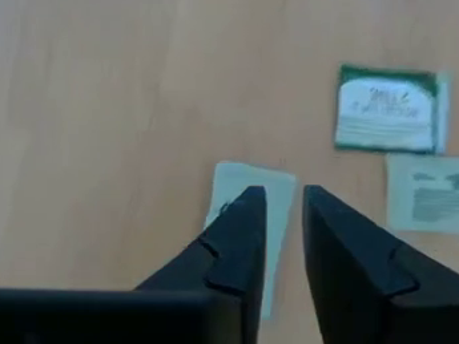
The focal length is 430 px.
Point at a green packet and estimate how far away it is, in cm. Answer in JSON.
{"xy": [391, 100], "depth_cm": 19.5}
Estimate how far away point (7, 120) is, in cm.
17.9
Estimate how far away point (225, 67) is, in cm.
19.2
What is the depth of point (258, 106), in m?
0.191
